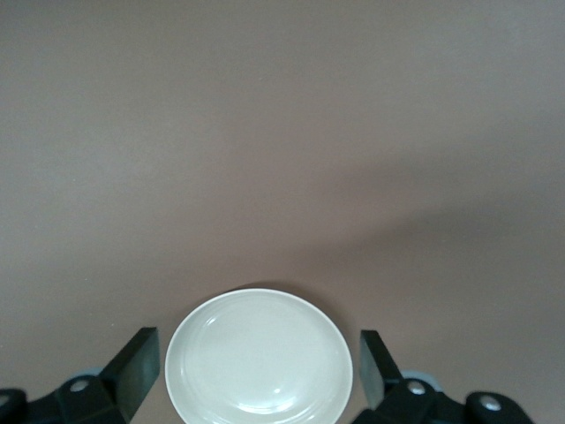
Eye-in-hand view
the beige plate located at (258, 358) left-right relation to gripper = left
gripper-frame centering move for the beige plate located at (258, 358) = left 0.017m; down 0.125m
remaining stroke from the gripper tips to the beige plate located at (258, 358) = 0.200m
